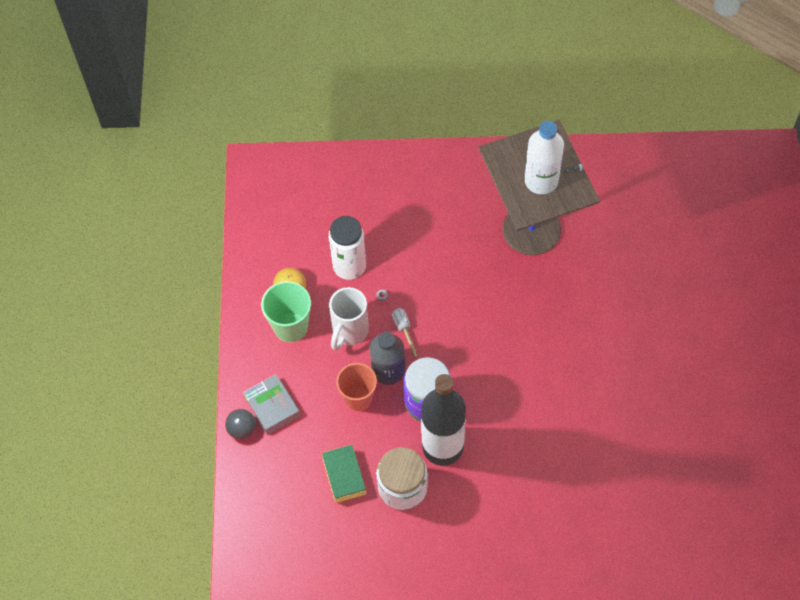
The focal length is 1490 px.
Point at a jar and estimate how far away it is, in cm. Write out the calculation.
Location: (347, 247)
Endpoints: (331, 249), (364, 246)
Apparent size = sqrt((364 - 331)^2 + (249 - 246)^2) = 33 px
Real size: about 6.1 cm
Distance from the camera = focal length * real size / apparent size = 1490 * 6.1 / 33 = 275.4 cm
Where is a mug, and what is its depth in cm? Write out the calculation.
Location: (348, 317)
Endpoints: (347, 288), (350, 344)
Apparent size = sqrt((350 - 347)^2 + (344 - 288)^2) = 56 px
Real size: about 10.8 cm
Distance from the camera = focal length * real size / apparent size = 1490 * 10.8 / 56 = 287.4 cm
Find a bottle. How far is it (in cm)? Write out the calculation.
Location: (443, 423)
Endpoints: (421, 420), (464, 420)
Apparent size = 464 - 421 = 43 px
Real size: about 7.3 cm
Distance from the camera = focal length * real size / apparent size = 1490 * 7.3 / 43 = 253.0 cm
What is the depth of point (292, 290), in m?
2.755
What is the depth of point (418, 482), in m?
2.572
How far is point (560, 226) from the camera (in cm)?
288.8
